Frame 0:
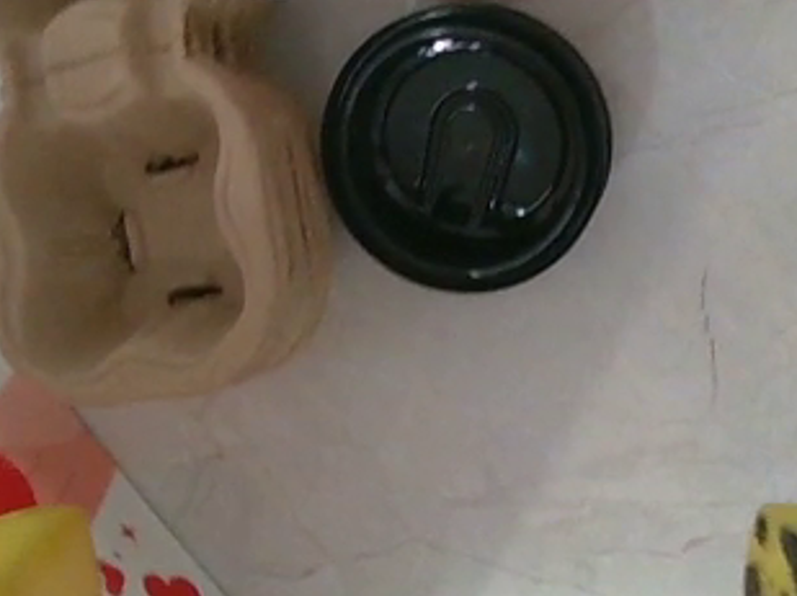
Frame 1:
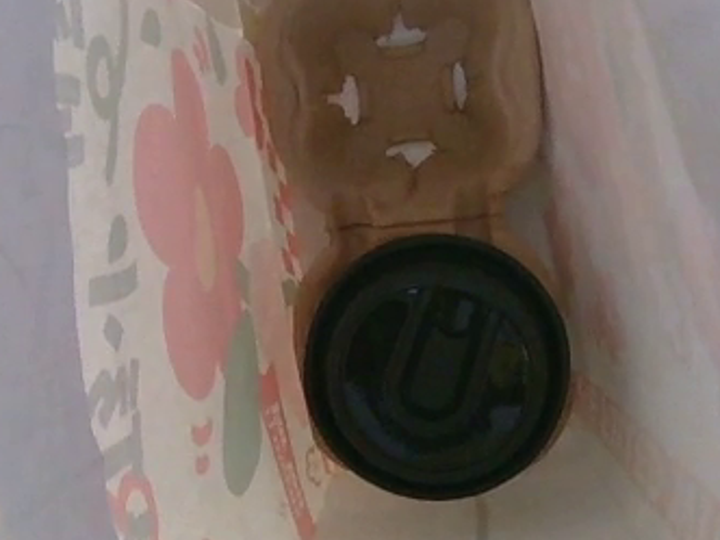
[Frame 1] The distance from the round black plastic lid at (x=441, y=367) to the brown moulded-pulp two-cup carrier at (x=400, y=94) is 0.15 meters.
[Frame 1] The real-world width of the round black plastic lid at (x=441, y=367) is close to 0.09 meters.
